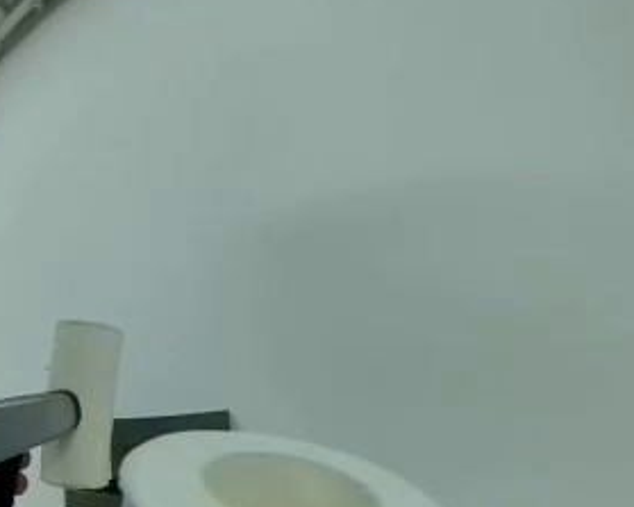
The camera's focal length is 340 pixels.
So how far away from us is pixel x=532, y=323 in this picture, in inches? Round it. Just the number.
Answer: 10
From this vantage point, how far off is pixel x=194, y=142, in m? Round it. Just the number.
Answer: 0.43
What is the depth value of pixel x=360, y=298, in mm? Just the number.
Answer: 297
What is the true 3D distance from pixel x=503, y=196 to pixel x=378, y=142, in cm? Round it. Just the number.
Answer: 13
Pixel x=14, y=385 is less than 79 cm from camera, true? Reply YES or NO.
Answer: YES
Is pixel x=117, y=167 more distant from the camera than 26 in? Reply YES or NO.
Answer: NO
